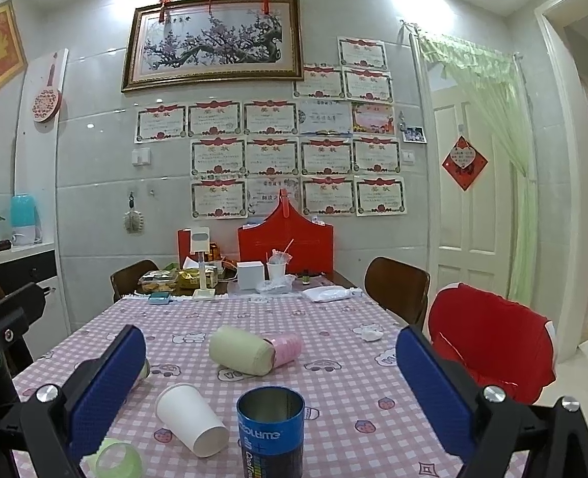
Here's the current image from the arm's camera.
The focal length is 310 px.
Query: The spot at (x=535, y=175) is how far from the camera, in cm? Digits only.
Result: 169.7
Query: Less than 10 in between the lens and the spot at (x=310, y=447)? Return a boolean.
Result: False
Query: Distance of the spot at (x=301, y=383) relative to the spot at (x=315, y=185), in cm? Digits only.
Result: 117.3
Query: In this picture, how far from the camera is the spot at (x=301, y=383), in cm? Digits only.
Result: 49.7
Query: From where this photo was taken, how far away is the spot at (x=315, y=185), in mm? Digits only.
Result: 1548
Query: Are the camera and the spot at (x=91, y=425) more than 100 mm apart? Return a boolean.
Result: False
